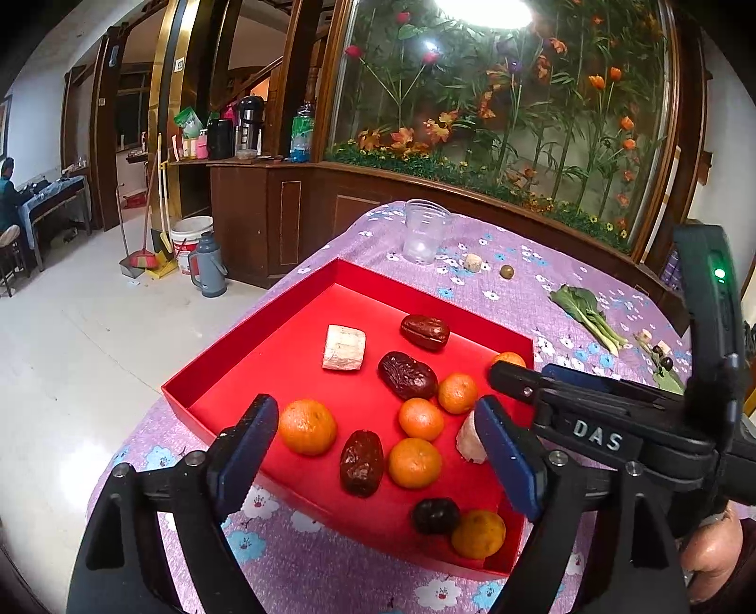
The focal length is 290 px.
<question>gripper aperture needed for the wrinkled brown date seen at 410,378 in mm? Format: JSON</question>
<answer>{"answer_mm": 31}</answer>
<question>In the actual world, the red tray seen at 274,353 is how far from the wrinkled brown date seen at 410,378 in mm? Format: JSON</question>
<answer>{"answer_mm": 114}</answer>
